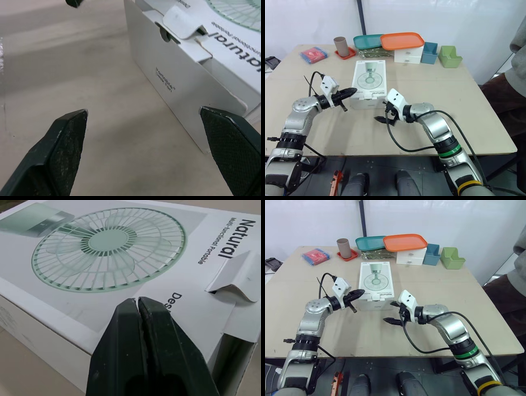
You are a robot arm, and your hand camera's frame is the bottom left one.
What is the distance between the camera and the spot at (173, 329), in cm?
7.7
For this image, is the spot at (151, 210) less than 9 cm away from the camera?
no
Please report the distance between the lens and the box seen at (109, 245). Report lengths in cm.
15.1
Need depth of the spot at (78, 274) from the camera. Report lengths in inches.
5.2
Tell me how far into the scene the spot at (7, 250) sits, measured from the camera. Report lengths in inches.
6.6
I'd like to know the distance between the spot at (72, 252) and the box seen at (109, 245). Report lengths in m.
0.025
